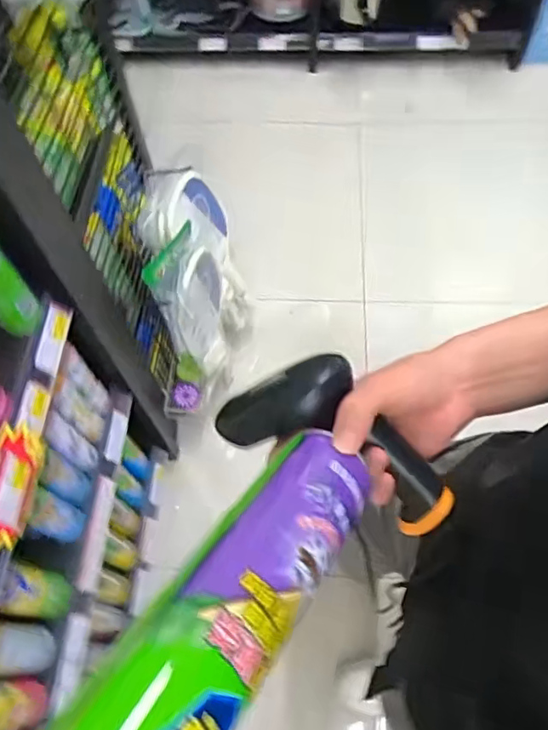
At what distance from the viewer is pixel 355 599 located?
125.7 cm

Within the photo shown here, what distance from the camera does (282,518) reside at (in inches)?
11.68

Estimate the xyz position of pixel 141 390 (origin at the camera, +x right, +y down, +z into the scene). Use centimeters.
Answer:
(-30.6, 5.8, 128.0)

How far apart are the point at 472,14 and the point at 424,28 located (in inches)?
6.70

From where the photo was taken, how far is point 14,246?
72.4cm

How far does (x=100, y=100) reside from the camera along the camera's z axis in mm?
909

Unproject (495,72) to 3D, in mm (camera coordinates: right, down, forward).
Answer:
(846, -1117, 2088)

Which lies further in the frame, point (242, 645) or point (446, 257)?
point (446, 257)

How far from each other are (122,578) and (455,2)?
2.073 m

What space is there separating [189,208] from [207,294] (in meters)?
0.195

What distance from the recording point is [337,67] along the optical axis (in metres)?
2.021

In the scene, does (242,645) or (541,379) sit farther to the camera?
(541,379)

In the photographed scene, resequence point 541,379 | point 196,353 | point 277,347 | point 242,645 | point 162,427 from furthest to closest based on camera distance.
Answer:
1. point 277,347
2. point 162,427
3. point 196,353
4. point 541,379
5. point 242,645

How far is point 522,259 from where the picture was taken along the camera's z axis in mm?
2090

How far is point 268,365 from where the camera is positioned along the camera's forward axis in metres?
1.765

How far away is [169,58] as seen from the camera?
6.701 ft

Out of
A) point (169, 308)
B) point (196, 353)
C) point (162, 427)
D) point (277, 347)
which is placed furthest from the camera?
point (277, 347)

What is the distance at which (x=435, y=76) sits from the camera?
1.985m

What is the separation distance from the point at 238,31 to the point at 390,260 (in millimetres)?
1016

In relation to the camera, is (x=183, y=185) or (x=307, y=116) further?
(x=307, y=116)

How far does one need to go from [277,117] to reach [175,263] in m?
1.312

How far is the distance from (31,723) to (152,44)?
2.036 metres

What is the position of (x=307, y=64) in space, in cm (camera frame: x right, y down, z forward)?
(12.5, -112.0, 204.0)
